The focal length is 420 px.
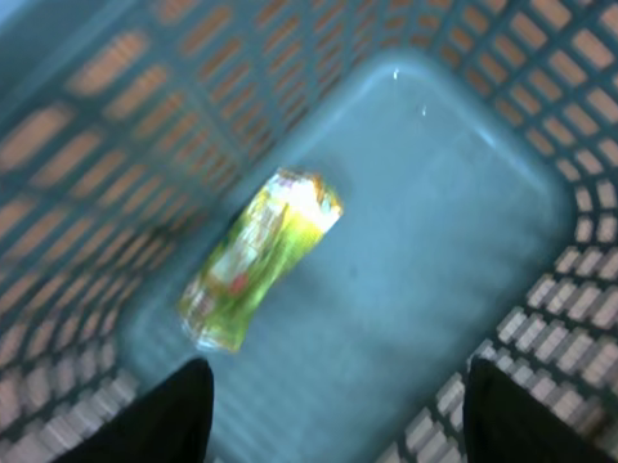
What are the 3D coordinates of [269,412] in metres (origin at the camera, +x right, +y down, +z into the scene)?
(-0.031, 0.145, 0.336)

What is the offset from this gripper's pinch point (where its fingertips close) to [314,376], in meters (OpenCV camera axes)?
(0.001, 0.083, 0.243)

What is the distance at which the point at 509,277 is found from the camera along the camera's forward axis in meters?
0.34

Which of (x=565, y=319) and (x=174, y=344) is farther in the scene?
(x=174, y=344)

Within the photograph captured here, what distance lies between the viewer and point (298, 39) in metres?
0.23

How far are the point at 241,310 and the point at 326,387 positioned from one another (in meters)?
0.11

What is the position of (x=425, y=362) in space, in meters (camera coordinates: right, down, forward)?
(0.096, 0.108, 0.340)

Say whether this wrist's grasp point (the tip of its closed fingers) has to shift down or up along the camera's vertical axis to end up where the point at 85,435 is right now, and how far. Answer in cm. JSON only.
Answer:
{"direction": "down", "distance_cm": 8.6}

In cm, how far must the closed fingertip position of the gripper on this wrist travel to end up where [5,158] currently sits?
12.6

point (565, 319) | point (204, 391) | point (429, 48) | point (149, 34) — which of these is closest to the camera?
point (204, 391)

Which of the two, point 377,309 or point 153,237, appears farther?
point 377,309

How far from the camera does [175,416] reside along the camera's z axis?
72 mm

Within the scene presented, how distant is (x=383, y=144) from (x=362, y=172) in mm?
30

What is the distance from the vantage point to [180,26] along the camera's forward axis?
155 mm

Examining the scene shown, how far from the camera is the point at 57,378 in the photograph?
257 mm

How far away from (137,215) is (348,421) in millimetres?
228

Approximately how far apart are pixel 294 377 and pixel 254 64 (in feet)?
0.78

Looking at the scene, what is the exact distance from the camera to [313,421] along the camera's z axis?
33.6 centimetres

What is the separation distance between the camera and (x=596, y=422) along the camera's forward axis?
7.92 inches

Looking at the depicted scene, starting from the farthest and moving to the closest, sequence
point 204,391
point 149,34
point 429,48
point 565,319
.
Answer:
point 429,48, point 565,319, point 149,34, point 204,391

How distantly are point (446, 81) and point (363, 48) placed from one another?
0.08 m

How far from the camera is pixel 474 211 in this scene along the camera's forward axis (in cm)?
34.9

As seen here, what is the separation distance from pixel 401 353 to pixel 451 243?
10.0cm

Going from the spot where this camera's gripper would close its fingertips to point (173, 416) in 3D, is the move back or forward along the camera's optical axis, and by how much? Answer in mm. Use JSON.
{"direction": "back", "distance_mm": 24}

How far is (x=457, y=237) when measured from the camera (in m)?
0.35

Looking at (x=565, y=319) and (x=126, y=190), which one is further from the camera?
(x=565, y=319)

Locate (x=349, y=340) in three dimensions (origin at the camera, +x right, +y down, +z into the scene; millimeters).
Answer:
(34, 89, 341)
